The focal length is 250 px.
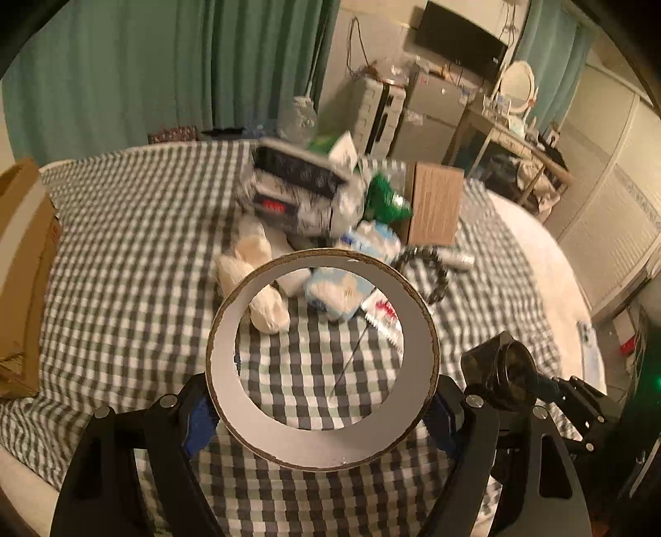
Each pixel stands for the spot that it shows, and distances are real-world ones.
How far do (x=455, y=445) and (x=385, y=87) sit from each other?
1616 mm

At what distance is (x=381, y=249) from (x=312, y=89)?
183.2 cm

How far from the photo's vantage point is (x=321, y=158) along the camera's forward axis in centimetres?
20.0

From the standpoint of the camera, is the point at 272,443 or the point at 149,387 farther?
the point at 149,387

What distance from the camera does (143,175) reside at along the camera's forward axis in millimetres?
307

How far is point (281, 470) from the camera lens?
14.8cm

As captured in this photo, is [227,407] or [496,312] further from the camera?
[496,312]

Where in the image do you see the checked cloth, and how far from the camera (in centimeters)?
[124, 268], 21.9 centimeters

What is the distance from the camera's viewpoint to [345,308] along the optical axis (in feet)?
0.684

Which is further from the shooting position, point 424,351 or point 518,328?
point 518,328

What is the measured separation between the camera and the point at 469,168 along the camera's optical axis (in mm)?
1531

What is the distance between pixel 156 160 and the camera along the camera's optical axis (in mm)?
326

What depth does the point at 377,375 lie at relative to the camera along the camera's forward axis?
201mm

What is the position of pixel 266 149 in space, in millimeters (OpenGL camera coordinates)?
(-50, 121, -205)

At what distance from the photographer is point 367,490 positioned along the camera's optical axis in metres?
0.144

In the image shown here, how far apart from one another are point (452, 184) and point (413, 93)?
1383mm

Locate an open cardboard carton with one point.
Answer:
(24, 268)

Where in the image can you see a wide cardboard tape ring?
(223, 343)

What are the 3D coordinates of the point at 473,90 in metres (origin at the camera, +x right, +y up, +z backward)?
(1.156, 1.456, -1.240)

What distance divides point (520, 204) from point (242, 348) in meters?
1.683
